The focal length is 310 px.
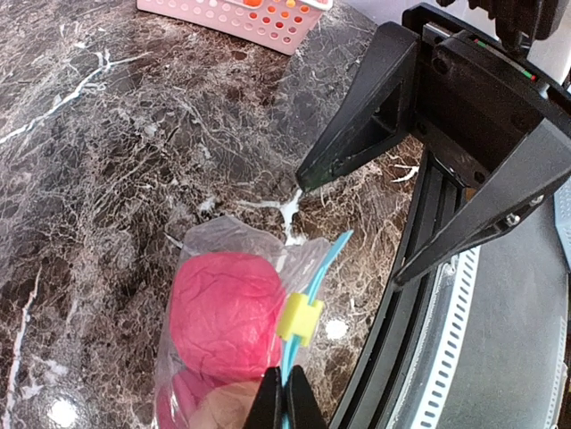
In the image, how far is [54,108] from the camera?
0.202 meters

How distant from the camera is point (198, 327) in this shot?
0.126 m

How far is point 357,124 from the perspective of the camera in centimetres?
11.2

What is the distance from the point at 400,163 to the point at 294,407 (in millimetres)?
308

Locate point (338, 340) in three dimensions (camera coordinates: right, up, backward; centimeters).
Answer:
(4.8, -10.0, -22.7)

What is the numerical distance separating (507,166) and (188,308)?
5.41 inches

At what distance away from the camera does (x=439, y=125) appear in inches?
5.30

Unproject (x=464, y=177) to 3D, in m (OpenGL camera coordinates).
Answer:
(0.096, 0.020, -0.137)

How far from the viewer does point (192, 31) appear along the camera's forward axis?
11.13 inches

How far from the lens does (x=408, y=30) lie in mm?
101

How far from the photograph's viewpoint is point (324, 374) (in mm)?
213

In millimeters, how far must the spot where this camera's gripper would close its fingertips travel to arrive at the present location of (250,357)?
34

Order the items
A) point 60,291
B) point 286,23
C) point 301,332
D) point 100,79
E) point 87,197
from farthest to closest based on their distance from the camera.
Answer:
point 286,23 > point 100,79 > point 87,197 > point 60,291 > point 301,332

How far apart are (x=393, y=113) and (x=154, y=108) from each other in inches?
7.71

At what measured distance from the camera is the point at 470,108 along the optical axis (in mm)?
111

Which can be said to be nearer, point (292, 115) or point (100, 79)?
point (100, 79)

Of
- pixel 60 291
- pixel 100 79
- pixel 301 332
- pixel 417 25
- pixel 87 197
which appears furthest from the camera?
pixel 100 79

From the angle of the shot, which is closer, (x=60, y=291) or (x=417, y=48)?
(x=417, y=48)

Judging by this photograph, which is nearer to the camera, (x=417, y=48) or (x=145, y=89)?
(x=417, y=48)

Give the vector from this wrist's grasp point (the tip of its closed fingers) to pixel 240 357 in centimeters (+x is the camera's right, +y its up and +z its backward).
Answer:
(-1.9, -0.7, -2.9)

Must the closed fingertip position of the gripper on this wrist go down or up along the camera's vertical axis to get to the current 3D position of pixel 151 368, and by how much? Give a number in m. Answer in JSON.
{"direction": "down", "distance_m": 0.047}

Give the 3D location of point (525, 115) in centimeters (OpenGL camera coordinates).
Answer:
(9.1, 3.7, -8.2)

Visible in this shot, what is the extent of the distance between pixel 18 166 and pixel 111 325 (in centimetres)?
14.4

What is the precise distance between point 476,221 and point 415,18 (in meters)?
0.098

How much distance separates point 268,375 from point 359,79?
10.9 centimetres

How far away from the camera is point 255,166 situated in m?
0.253

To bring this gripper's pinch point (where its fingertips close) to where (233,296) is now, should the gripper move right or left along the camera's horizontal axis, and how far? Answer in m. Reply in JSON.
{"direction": "left", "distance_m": 0.022}
